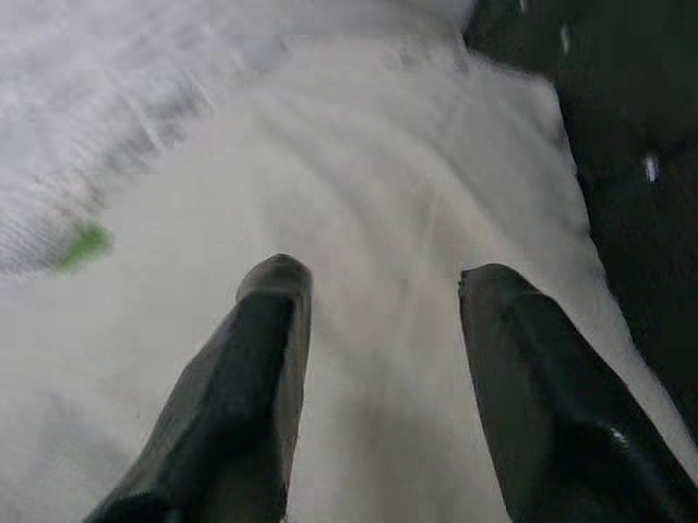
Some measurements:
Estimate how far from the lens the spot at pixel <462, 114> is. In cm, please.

32.4 cm.

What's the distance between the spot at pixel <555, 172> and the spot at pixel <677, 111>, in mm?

My estimate is 90 mm.

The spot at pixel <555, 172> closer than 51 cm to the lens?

yes

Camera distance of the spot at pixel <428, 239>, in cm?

About 20.6 cm from the camera.

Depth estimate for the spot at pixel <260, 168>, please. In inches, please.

Roughly 8.9 in from the viewpoint.

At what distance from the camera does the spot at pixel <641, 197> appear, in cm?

31.5 cm from the camera.

